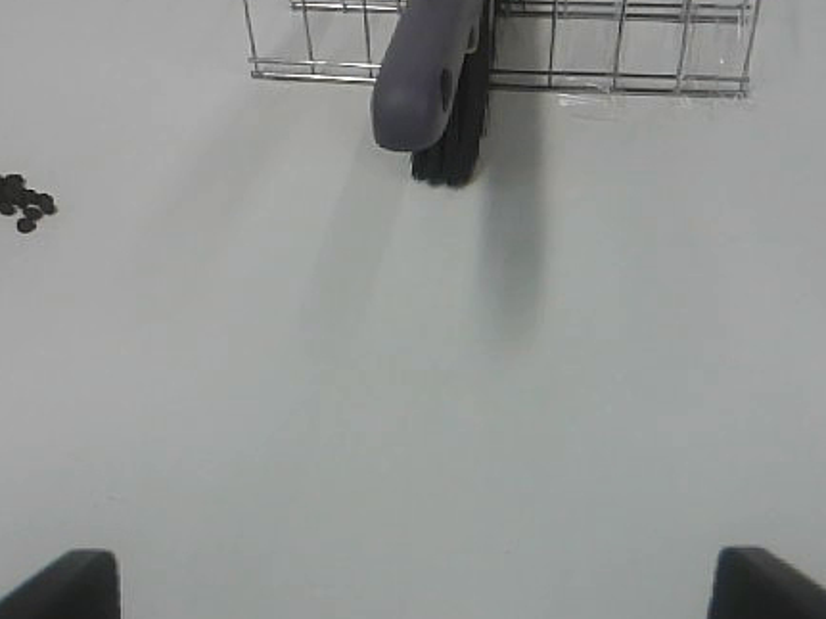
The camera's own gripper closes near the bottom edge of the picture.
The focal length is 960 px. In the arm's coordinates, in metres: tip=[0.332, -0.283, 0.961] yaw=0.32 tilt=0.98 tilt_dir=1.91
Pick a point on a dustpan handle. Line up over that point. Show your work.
Dustpan handle: at (435, 35)
Going straight down, the gripper lands: below the picture
Gap right in the picture ≈ 0.011 m
Gap up in the picture ≈ 0.270 m
Picture right, in the arm's axes = (cos(yaw), sin(yaw)) = (cos(0.32), sin(0.32)) = (0.949, 0.315)
Picture up, in the arm's axes = (-sin(yaw), cos(yaw)) = (-0.315, 0.949)
Move = gap right · picture right + gap up · picture up = 0.011 · (0.949, 0.315) + 0.270 · (-0.315, 0.949) = (-0.075, 0.260) m
Goal = tip + move = (0.332, -0.283) + (-0.075, 0.260) = (0.257, -0.023) m
Distance to move = √((-0.075)² + 0.260²) = 0.271 m
Lined up before the move (within 0.02 m)? 0.271 ≥ 0.02, so no
